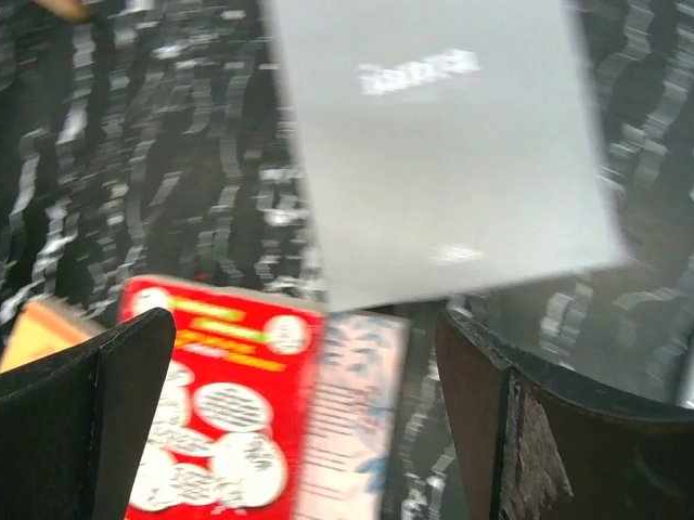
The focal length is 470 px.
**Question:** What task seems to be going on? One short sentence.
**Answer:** The gripper seems to be moving over flat items on a dark patterned surface, perhaps to pick one up.

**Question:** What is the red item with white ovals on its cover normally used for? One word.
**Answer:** Reading

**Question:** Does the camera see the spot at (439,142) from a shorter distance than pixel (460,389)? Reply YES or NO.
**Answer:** NO.

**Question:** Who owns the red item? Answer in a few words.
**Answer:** Can't tell from the photo.

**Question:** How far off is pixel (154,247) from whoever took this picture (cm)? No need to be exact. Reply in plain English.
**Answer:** Somewhere near 34 centimetres.

